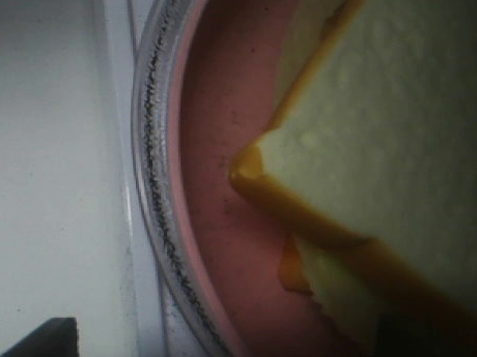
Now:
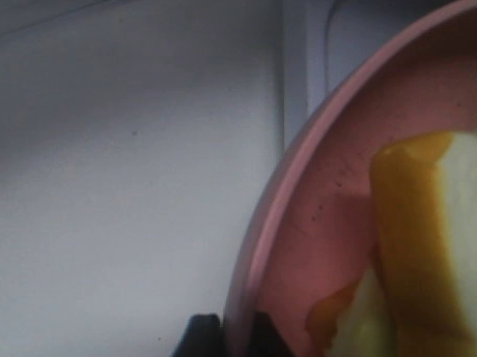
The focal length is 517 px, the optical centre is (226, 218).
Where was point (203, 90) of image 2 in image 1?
[8, 23]
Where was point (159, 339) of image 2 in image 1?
out of view
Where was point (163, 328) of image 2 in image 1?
out of view
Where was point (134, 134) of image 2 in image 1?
out of view
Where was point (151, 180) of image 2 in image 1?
out of view
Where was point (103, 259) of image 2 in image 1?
out of view
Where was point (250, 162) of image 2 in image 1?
[76, 102]
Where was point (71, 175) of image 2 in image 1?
out of view
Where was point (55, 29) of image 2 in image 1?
out of view
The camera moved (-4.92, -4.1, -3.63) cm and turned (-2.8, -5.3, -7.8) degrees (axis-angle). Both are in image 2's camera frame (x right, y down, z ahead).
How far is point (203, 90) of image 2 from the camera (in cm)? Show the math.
In image 1: (8, 23)
Lens distortion: small
Corrected for the turn = (8, 23) rotated by (2.8, 5.3, 7.8) degrees = (88, -24)
Shift in x = 88 - 203 = -115 px
Pixels from centre = 88 - 226 = -138 px
Depth = (focal length * move right - pixels from centre * move ahead) / shift = (517 * (-4.92) - (-138) * (-3.63)) / (-115) = (-2543.64 - 500.94) / (-115) = -3044.58 / (-115) = 26.5 cm
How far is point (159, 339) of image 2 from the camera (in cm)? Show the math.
In image 1: out of view, so can't triangulate
Estimated depth ~ 24.7 cm
